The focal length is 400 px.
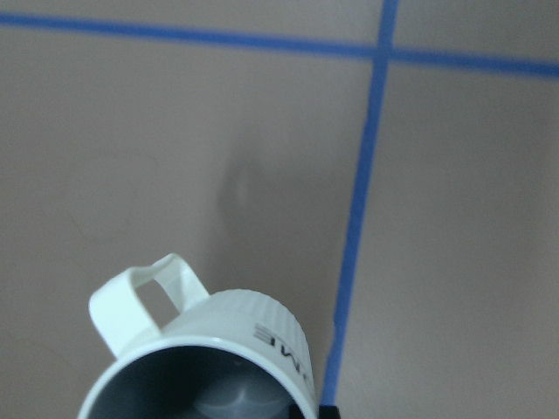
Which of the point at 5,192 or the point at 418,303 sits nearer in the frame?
the point at 418,303

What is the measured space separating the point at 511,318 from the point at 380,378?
0.292ft

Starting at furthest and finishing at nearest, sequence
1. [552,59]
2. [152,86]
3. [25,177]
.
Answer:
[25,177] → [152,86] → [552,59]

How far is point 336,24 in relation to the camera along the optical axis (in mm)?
254

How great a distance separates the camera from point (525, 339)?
0.803 feet

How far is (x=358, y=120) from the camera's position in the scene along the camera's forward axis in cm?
25.4

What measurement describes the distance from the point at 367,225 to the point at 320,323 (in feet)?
0.235

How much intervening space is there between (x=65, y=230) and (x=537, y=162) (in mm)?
318

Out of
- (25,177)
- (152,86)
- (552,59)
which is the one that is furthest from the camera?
(25,177)

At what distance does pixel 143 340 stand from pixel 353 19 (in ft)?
0.726

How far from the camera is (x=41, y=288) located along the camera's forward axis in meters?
0.301

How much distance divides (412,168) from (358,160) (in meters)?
0.034

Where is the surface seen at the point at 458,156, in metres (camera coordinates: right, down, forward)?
(0.109, -0.031, 0.246)

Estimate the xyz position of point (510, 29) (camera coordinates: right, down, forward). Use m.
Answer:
(0.136, -0.106, 0.237)

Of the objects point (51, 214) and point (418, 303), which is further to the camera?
point (51, 214)

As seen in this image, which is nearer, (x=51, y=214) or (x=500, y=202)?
(x=500, y=202)

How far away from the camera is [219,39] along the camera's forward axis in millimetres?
267

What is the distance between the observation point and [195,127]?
273 mm

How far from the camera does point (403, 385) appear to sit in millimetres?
258

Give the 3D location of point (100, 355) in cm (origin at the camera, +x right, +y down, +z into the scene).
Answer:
(-13.2, 10.9, 29.6)

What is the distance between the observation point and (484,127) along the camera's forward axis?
0.243 meters

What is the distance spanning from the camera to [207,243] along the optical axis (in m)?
0.276

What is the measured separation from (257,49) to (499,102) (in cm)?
15.3
